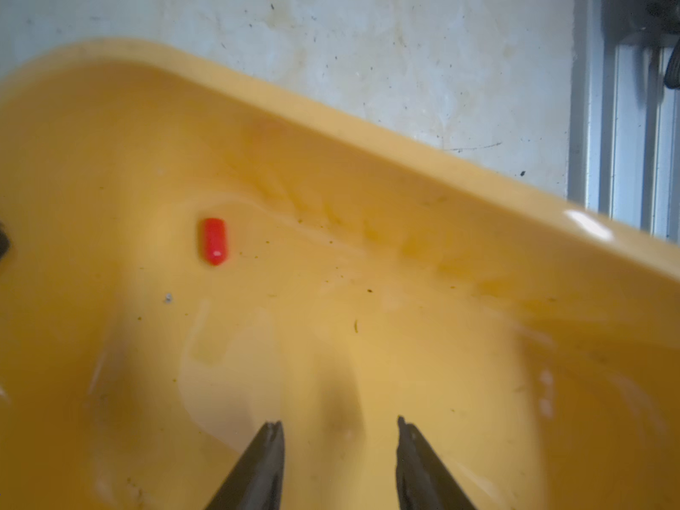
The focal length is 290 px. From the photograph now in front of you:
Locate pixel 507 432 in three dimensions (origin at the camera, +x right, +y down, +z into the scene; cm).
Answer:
(8.7, 8.7, 14.9)

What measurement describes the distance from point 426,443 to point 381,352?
6.2 centimetres

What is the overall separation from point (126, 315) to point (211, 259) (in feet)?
0.151

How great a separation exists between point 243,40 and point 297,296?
4.28 inches

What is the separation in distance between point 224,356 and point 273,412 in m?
0.035

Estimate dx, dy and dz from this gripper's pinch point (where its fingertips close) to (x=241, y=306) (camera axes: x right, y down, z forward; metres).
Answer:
(-0.043, -0.032, 0.037)

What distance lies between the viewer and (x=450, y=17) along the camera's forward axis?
0.146m

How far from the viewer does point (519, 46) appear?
154 mm

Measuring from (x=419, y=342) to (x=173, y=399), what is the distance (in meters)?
0.121

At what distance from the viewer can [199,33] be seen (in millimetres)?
124

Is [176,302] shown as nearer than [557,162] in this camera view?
Yes

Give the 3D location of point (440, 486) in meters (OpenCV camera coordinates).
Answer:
(0.023, 0.050, 0.064)

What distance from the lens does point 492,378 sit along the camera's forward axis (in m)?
0.148

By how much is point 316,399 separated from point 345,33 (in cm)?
16.3

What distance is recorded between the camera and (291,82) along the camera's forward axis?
0.430 ft

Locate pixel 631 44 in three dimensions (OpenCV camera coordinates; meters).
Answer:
(0.156, -0.106, 0.164)

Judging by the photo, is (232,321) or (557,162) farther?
(557,162)

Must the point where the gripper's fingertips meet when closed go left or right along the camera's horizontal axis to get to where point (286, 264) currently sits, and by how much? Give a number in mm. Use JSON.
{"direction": "left", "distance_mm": 22}

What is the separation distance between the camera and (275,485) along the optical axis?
0.259 ft

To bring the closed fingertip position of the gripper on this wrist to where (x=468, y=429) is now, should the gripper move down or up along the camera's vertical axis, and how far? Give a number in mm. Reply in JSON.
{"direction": "down", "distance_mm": 29}

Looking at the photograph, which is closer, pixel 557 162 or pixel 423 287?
pixel 423 287

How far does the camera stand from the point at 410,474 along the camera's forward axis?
73 millimetres

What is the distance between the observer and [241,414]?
0.133 metres

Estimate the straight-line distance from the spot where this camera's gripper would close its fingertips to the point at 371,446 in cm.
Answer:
6.7

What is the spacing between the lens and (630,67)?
0.166 m
